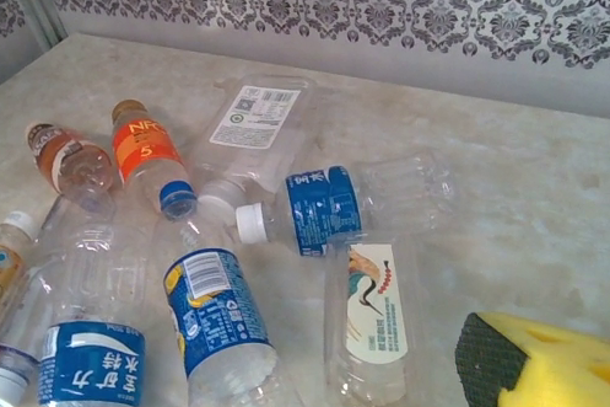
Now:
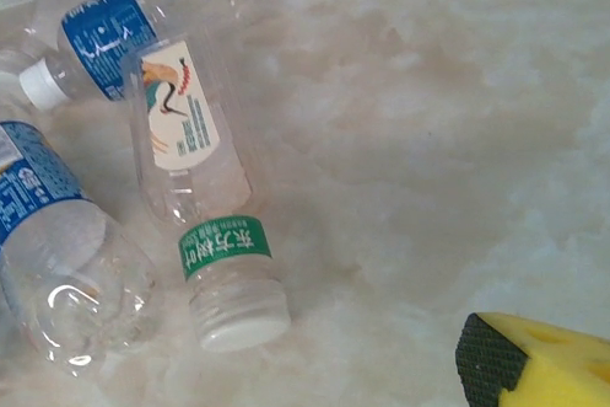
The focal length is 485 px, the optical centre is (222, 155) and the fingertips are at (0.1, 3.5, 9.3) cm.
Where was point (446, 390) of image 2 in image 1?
out of view
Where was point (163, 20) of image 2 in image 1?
[370, 209]
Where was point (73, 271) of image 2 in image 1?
out of view
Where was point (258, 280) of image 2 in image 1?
out of view
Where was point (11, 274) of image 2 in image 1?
[204, 390]
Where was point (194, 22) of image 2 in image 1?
[398, 226]
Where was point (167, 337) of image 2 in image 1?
out of view
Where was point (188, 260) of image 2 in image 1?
out of view
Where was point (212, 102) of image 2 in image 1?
[406, 313]
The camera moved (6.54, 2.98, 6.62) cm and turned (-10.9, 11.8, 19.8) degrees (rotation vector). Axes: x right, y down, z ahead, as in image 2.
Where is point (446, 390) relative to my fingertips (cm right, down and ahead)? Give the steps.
Same point in image 1: out of view, so can't triangulate
Estimated depth: about 19.4 cm
Right of the camera: about 9.1 cm
Down from the camera: about 9.5 cm
Offset = (right, down, depth) - fingertips = (9.1, 9.5, 19.4) - (0.1, 3.5, 9.3) = (9.0, 6.0, 10.1) cm
Between the fingers? no
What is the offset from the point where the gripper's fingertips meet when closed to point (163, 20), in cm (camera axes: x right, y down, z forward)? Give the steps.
Same point in image 1: (370, 209)
Lens distortion: small
Corrected for the turn = (370, 209) rotated by (10.9, -11.8, -19.8) degrees = (261, 83)
Disparity in x = 261 - 163 = 98 px
Pixels from centre = 261 - 222 = 39 px
Depth = (focal length * move right - pixels from centre * move ahead) / disparity = (485 * 6.54 - 39 * 6.62) / 98 = (3171.9 - 258.18) / 98 = 2913.72 / 98 = 29.7 cm
Right of the camera = (x - centre x) * depth / focal length = (163 - 222) * 29.7 / 485 = -3.6 cm
Down from the camera = (y - centre y) * depth / focal length = (20 - 155) * 29.7 / 485 = -8.3 cm
Offset = (right, down, depth) - fingertips = (-3.6, -8.3, 29.7) - (0.1, 3.5, 9.3) = (-3.7, -11.8, 20.4) cm
Between the fingers? no
